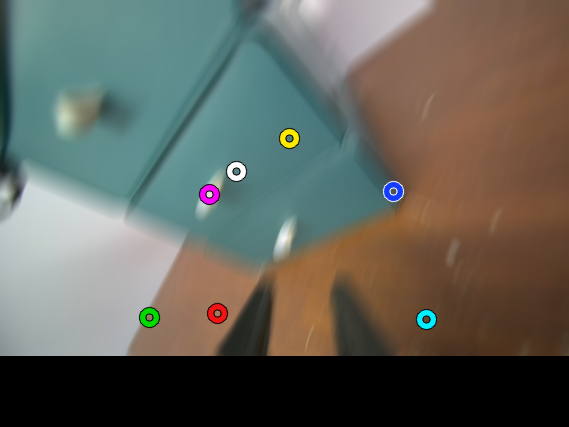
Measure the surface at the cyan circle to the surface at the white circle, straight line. 140 mm.
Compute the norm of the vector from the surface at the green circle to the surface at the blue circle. 562 mm.
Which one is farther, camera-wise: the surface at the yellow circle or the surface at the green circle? The surface at the green circle.
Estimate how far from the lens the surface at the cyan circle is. 111 mm.
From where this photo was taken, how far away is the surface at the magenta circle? 135 mm.
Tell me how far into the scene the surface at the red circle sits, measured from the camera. 260 mm.
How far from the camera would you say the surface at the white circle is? 139 mm.
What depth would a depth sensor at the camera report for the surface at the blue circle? 148 mm.
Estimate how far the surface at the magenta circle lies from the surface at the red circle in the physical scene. 203 mm.
